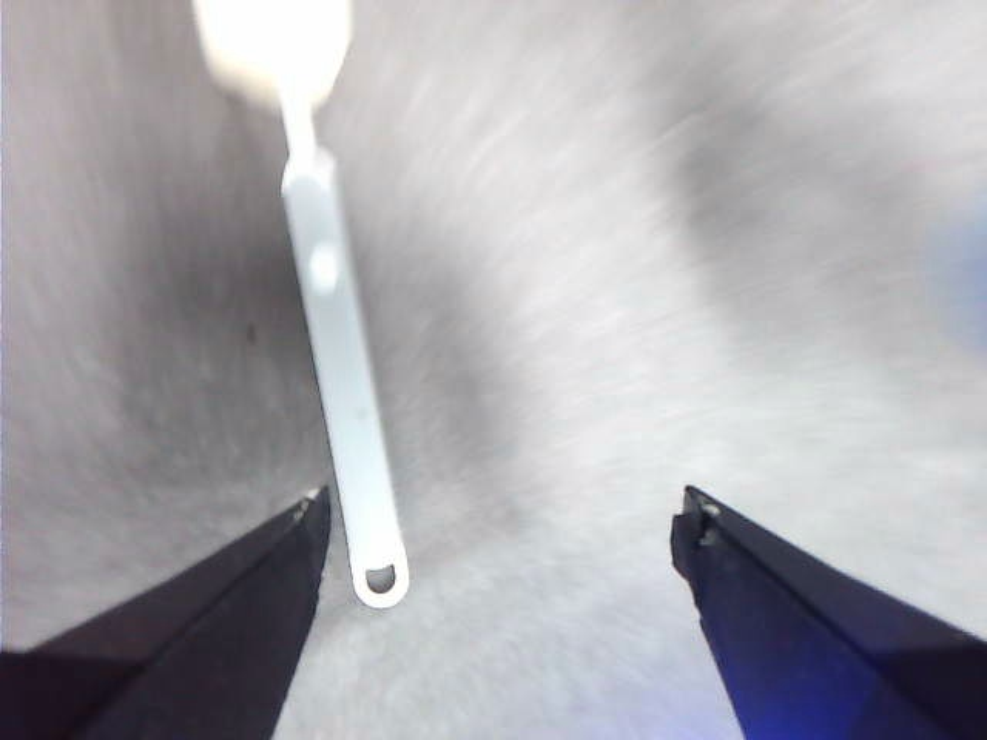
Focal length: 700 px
Q1. Would lining up on the brush handle at (x=343, y=363) mean heading right? (yes/no)
A1. no

Q2. In the direction the gripper is pointing, how far off is the brush handle at (x=343, y=363) (centimeters)?
A2. 14.1

